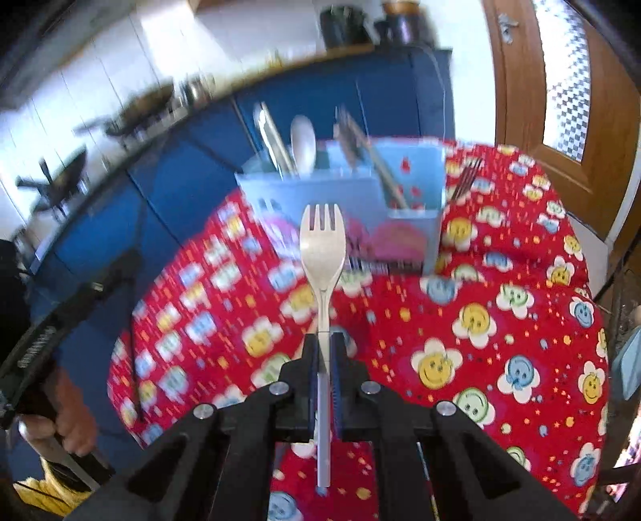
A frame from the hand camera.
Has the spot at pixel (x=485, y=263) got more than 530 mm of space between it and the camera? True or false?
False.
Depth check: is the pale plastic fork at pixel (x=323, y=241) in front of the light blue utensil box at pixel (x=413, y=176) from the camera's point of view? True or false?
True.
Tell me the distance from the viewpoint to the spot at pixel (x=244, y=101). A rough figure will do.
579 mm.
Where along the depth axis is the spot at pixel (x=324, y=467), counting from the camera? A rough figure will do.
96 mm.
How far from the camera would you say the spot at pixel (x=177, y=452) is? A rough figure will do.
46 mm.
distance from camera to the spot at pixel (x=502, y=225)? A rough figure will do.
219 mm.
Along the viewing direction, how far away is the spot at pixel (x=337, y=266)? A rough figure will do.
133 mm.
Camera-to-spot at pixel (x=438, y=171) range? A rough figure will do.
177 mm.
